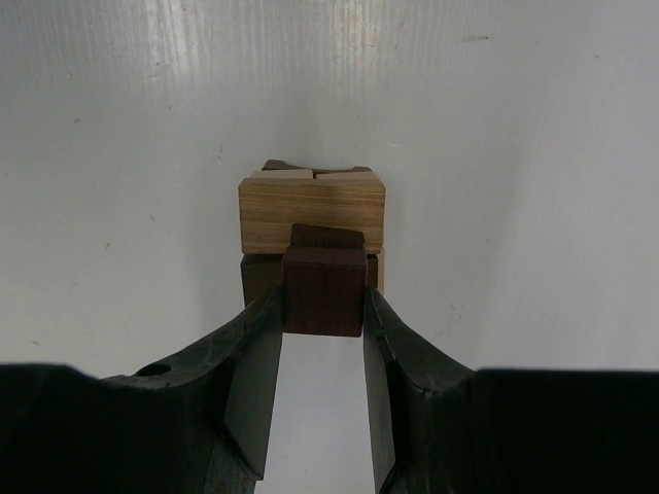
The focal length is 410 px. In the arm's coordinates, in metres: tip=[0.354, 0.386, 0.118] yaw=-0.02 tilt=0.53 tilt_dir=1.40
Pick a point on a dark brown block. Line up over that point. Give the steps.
Dark brown block: at (323, 280)
Going straight down, the gripper lands at: (323, 293)
Error right in the picture ~ 0.000 m
Error up in the picture ~ 0.006 m
Picture right, in the arm's axes = (cos(yaw), sin(yaw)) = (cos(-0.02), sin(-0.02)) = (1.000, -0.020)
Picture up, in the arm's axes = (-sin(yaw), cos(yaw)) = (0.020, 1.000)
Move = error right * picture right + error up * picture up = 0.000 * (1.000, -0.020) + 0.006 * (0.020, 1.000) = (0.000, 0.006) m
Target = tip + move = (0.354, 0.386) + (0.000, 0.006) = (0.354, 0.392) m
Distance to move = sqrt(0.000**2 + 0.006**2) = 0.006 m
Lined up before moving (within 0.02 m)? 0.006 < 0.02, so yes
